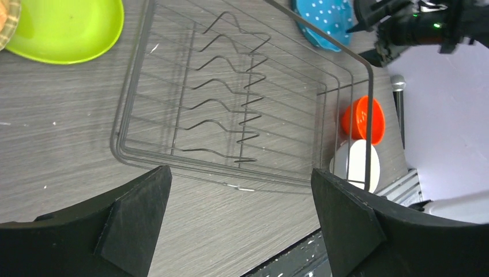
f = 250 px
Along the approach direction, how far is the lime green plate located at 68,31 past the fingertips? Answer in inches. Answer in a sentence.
The along-axis distance from the fingertips to the lime green plate located at 68,31 works out to 8.3 in.

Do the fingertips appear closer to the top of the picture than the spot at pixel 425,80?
No.

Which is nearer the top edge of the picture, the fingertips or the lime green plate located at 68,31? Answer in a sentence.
The lime green plate located at 68,31 is nearer the top of the picture than the fingertips.

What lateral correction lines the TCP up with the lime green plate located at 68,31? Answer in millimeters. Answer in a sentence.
Laterally, the lime green plate located at 68,31 lies away from the gripper tips by 210 mm to the left.

